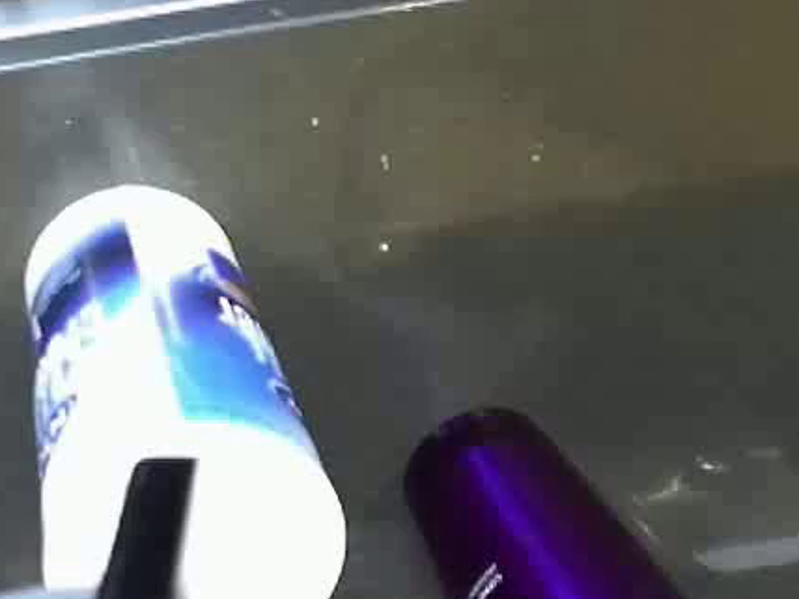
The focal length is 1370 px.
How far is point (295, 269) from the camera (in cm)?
52.0
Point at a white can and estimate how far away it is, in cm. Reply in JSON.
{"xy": [157, 359], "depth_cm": 37.2}
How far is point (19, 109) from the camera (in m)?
0.469
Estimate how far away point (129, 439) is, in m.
0.342
